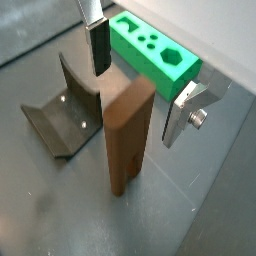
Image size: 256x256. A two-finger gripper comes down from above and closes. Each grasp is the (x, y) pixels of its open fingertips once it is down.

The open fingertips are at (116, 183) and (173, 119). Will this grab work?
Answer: No

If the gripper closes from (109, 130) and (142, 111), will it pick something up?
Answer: No

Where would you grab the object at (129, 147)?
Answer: [[91, 140], [156, 102]]

